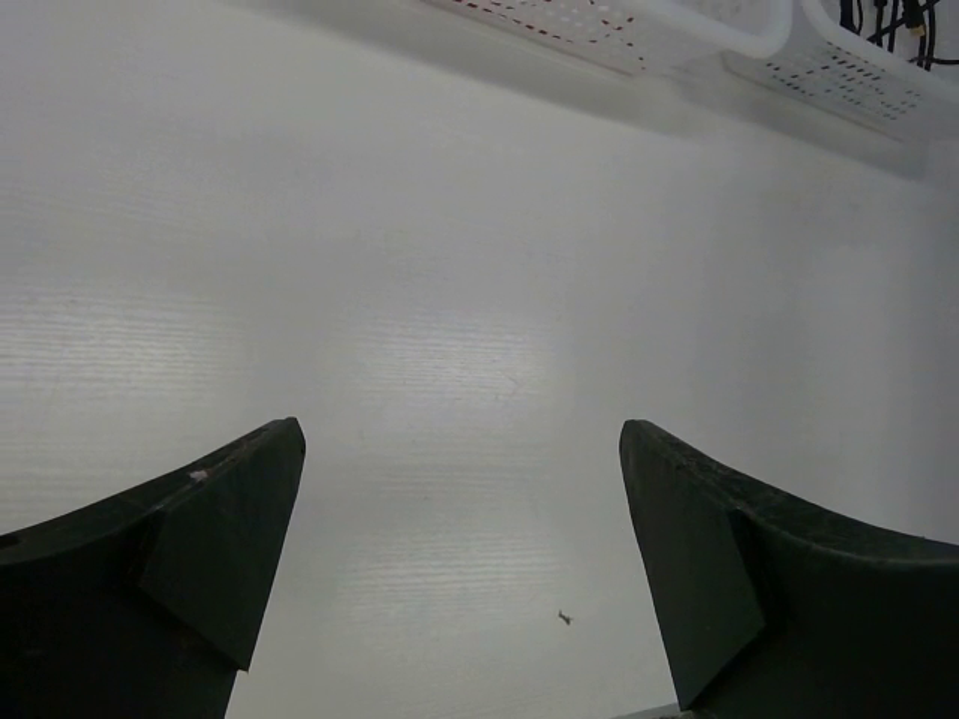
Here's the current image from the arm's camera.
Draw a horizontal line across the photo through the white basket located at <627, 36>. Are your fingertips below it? yes
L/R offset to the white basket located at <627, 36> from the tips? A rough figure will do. 99 millimeters right
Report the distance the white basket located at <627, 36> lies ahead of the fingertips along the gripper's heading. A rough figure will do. 321 millimeters
